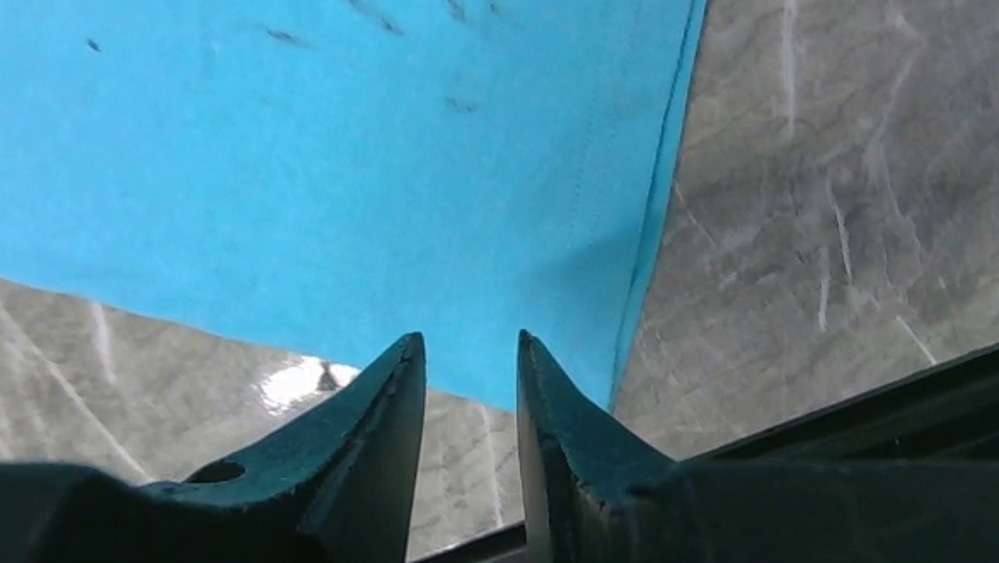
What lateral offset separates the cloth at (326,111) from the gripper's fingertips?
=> left by 42 millimetres
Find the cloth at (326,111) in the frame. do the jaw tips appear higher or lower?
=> lower
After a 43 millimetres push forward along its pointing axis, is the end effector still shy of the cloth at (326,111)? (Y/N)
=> Y
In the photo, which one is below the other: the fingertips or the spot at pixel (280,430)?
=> the spot at pixel (280,430)
